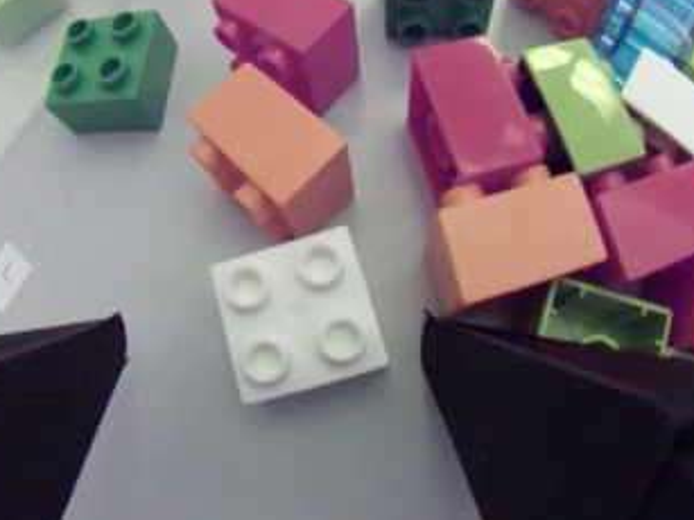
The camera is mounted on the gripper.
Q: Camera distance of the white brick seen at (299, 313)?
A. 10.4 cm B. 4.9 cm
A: A
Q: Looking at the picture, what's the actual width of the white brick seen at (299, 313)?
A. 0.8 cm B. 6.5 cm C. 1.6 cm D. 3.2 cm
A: D
